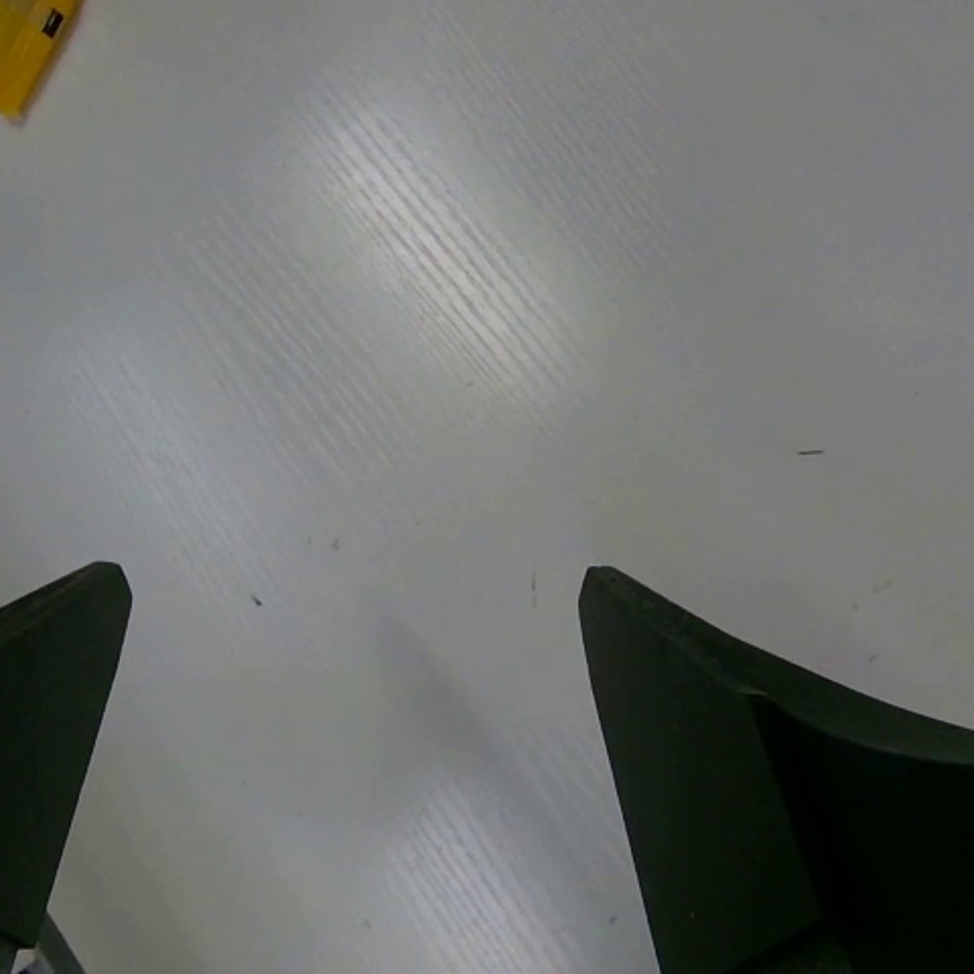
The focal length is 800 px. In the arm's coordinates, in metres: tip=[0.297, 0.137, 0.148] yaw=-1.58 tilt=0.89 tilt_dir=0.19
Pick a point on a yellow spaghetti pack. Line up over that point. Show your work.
Yellow spaghetti pack: pixel (5, 41)
Where the gripper would land: (457, 535)
Error right in the image ≈ -0.173 m
Error up in the image ≈ 0.188 m
Image right, in the arm's axes = (cos(yaw), sin(yaw)) = (cos(-1.58), sin(-1.58)) = (-0.009, -1.000)
Image up, in the arm's axes = (-sin(yaw), cos(yaw)) = (1.000, -0.009)
Move = error right × image right + error up × image up = -0.173 × (-0.009, -1.000) + 0.188 × (1.000, -0.009) = (0.190, 0.171) m
New position = tip + move = (0.297, 0.137) + (0.190, 0.171) = (0.487, 0.308) m
Distance to move = √(0.190² + 0.171²) = 0.256 m
Lined up before moving (within 0.02 m)? 0.256 ≥ 0.02, so no
